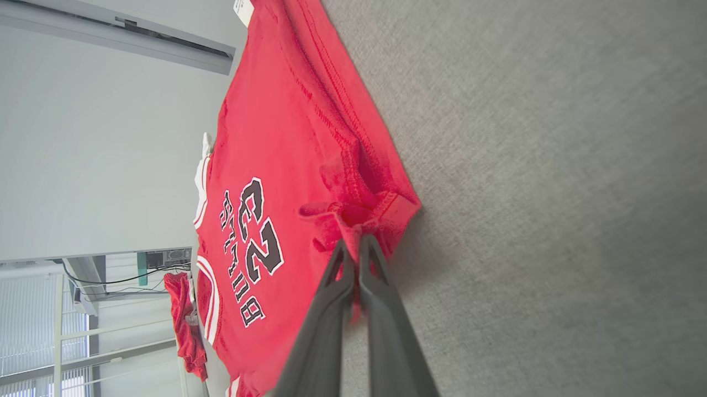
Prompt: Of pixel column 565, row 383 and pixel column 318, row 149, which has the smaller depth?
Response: pixel column 565, row 383

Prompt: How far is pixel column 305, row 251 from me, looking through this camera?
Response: 175 millimetres

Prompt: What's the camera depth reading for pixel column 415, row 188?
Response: 116 millimetres

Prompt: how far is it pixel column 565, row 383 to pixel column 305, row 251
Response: 138 millimetres

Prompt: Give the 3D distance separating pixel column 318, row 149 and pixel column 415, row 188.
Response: 67 millimetres

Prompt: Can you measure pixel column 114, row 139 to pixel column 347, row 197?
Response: 849 millimetres

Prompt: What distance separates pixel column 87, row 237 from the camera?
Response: 1001 millimetres

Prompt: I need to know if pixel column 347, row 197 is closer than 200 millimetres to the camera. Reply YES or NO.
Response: YES

